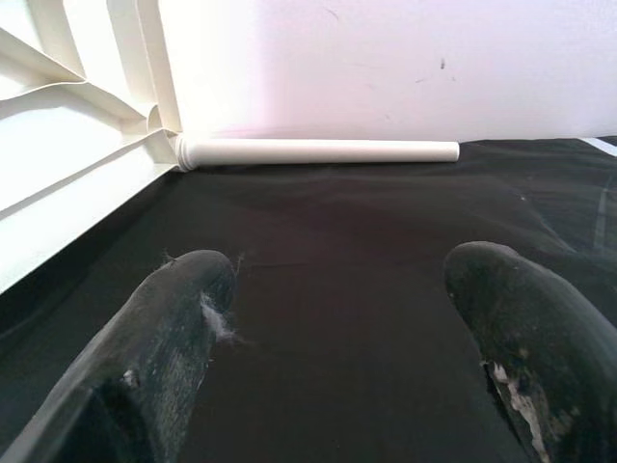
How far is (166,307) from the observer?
0.069m

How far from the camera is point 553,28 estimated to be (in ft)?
1.674

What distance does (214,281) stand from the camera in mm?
86

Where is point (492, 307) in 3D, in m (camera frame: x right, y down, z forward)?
(0.038, 0.017, 0.081)

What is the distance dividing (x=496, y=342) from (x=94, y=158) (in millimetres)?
355

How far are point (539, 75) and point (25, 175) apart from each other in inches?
23.70

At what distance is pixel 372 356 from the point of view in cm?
24.1

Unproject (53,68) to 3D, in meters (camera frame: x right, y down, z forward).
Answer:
(-0.188, -0.118, 0.288)

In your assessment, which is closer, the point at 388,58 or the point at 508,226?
the point at 508,226

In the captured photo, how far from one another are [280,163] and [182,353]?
0.488 meters

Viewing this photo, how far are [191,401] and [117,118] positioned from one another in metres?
0.355

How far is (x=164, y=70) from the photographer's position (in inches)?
17.37

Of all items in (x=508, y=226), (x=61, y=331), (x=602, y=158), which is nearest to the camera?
(x=61, y=331)

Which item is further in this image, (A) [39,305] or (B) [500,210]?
(B) [500,210]

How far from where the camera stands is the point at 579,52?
519 millimetres

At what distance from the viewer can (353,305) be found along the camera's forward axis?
11.19 inches

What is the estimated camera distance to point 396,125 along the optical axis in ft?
1.903

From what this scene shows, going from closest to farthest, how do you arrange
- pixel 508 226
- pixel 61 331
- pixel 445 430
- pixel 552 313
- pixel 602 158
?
1. pixel 552 313
2. pixel 445 430
3. pixel 61 331
4. pixel 508 226
5. pixel 602 158

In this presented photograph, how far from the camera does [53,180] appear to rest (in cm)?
29.8

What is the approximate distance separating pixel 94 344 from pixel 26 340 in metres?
0.264

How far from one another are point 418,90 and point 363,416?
1.567 feet

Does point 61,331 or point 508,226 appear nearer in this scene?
point 61,331

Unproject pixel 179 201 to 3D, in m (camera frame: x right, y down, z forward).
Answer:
(-0.146, -0.030, 0.443)
